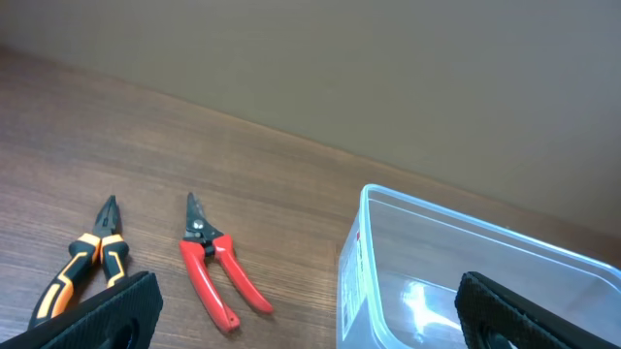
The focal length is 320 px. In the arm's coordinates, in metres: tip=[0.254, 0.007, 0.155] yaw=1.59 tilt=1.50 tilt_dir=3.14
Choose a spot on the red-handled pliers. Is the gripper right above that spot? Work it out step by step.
Red-handled pliers: at (206, 241)
Going straight down, the gripper lands: below the picture
Offset right in the picture ≈ -0.055 m
Offset up in the picture ≈ 0.168 m
Picture right, in the arm's axes = (cos(yaw), sin(yaw)) = (cos(1.59), sin(1.59)) = (-0.019, 1.000)
Picture up, in the arm's axes = (-sin(yaw), cos(yaw)) = (-1.000, -0.019)
Move = offset right × picture right + offset up × picture up = -0.055 × (-0.019, 1.000) + 0.168 × (-1.000, -0.019) = (-0.167, -0.058) m
Target = tip + move = (0.254, 0.007) + (-0.167, -0.058) = (0.087, -0.051) m
Distance to move = √((-0.167)² + (-0.058)²) = 0.177 m
Lined up (within 0.02 m)? 0.177 ≥ 0.02, so no
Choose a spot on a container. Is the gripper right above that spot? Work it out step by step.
Container: at (414, 243)
Going straight down, the gripper lands: below the picture
Offset right in the picture ≈ 0.161 m
Offset up in the picture ≈ 0.200 m
Picture right, in the arm's axes = (cos(yaw), sin(yaw)) = (cos(1.59), sin(1.59)) = (-0.019, 1.000)
Picture up, in the arm's axes = (-sin(yaw), cos(yaw)) = (-1.000, -0.019)
Move = offset right × picture right + offset up × picture up = 0.161 × (-0.019, 1.000) + 0.200 × (-1.000, -0.019) = (-0.203, 0.157) m
Target = tip + move = (0.254, 0.007) + (-0.203, 0.157) = (0.051, 0.164) m
Distance to move = √((-0.203)² + 0.157²) = 0.257 m
Lined up (within 0.02 m)? 0.257 ≥ 0.02, so no
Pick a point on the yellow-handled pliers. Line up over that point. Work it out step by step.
Yellow-handled pliers: at (102, 243)
Going straight down, the gripper lands: below the picture
Offset right in the picture ≈ -0.133 m
Offset up in the picture ≈ 0.131 m
Picture right, in the arm's axes = (cos(yaw), sin(yaw)) = (cos(1.59), sin(1.59)) = (-0.019, 1.000)
Picture up, in the arm's axes = (-sin(yaw), cos(yaw)) = (-1.000, -0.019)
Move = offset right × picture right + offset up × picture up = -0.133 × (-0.019, 1.000) + 0.131 × (-1.000, -0.019) = (-0.128, -0.135) m
Target = tip + move = (0.254, 0.007) + (-0.128, -0.135) = (0.126, -0.128) m
Distance to move = √((-0.128)² + (-0.135)²) = 0.186 m
Lined up before moving (within 0.02 m)? 0.186 ≥ 0.02, so no
